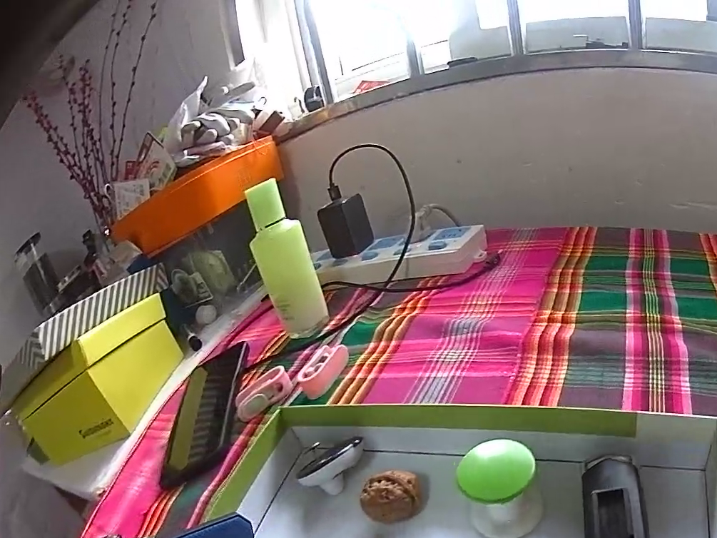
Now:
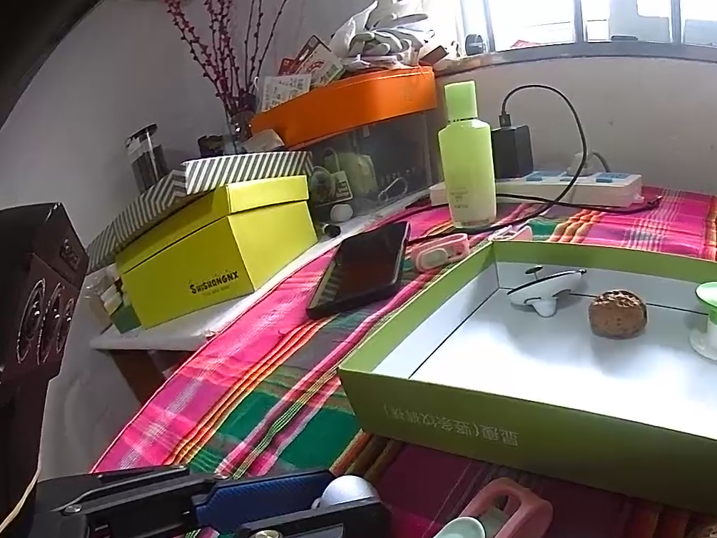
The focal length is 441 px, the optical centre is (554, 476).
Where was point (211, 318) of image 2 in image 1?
[100, 467]
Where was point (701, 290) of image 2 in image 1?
[466, 463]
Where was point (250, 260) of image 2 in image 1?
[119, 406]
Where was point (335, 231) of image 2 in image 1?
[197, 344]
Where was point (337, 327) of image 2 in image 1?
[182, 505]
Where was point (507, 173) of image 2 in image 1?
[345, 252]
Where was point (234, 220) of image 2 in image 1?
[94, 372]
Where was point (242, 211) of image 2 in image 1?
[99, 360]
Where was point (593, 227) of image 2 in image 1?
[414, 321]
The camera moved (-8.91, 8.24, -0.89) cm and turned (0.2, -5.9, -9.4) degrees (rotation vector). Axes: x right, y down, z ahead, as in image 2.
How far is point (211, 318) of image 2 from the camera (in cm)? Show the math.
In image 1: (100, 467)
Lens distortion: too large to triangulate
Depth ≈ 33.7 cm
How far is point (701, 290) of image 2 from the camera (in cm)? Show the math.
In image 1: (466, 463)
Lens distortion: too large to triangulate
Depth ≈ 19.2 cm
